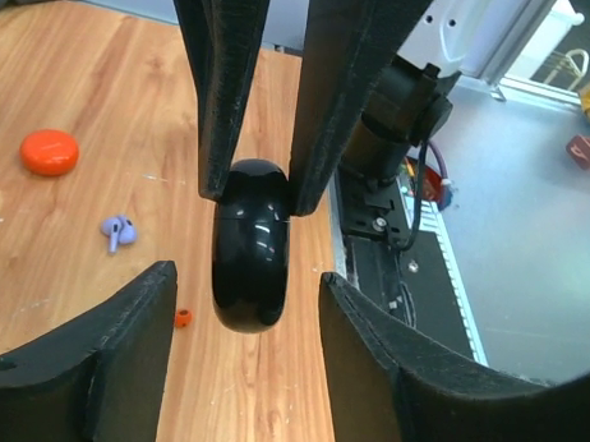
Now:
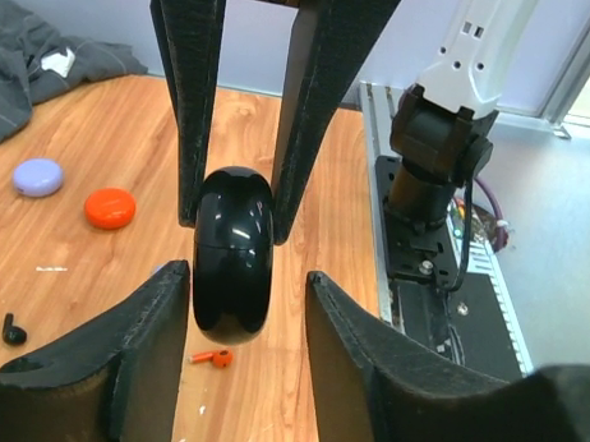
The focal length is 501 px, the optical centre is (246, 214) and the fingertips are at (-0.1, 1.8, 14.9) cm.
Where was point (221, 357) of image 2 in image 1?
[181, 316]
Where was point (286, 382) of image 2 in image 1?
[247, 341]
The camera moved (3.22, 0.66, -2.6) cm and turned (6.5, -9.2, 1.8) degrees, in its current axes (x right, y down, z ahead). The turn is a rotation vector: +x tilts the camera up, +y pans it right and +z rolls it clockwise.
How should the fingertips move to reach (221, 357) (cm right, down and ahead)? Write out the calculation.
Same point in image 1: (181, 316)
Lens distortion: small
Corrected for the turn = (181, 316) rotated by (-6.5, 9.2, -1.8) degrees = (265, 377)
Disparity in x = 265 − 221 = 44 px
Pixels from centre = 265 − 246 = 19 px
Depth = (focal length × move right − pixels from centre × move ahead) / disparity = (501 × 3.22 − 19 × (-2.6)) / 44 = (1613.22 − (-49.4)) / 44 = 1662.62 / 44 = 37.8 cm
Right of the camera = (x − centre x) × depth / focal length = (221 − 246) × 37.8 / 501 = -1.9 cm
Down from the camera = (y − centre y) × depth / focal length = (357 − 214) × 37.8 / 501 = 10.8 cm
From the fingertips = (right, down, depth) − fingertips = (-1.9, 10.8, 37.8) − (-0.1, 1.8, 14.9) = (-1.8, 9.0, 22.9) cm
Between the fingers? no
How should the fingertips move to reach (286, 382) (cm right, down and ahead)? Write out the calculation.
Same point in image 1: (247, 341)
Lens distortion: small
Corrected for the turn = (247, 341) rotated by (-6.5, 9.2, -1.8) degrees = (335, 405)
Disparity in x = 335 − 286 = 49 px
Pixels from centre = 335 − 246 = 89 px
Depth = (focal length × move right − pixels from centre × move ahead) / disparity = (501 × 3.22 − 89 × (-2.6)) / 49 = (1613.22 − (-231.4)) / 49 = 1844.62 / 49 = 37.6 cm
Right of the camera = (x − centre x) × depth / focal length = (286 − 246) × 37.6 / 501 = 3.0 cm
Down from the camera = (y − centre y) × depth / focal length = (382 − 214) × 37.6 / 501 = 12.6 cm
From the fingertips = (right, down, depth) − fingertips = (3.0, 12.6, 37.6) − (-0.1, 1.8, 14.9) = (3.1, 10.8, 22.7) cm
Between the fingers? no
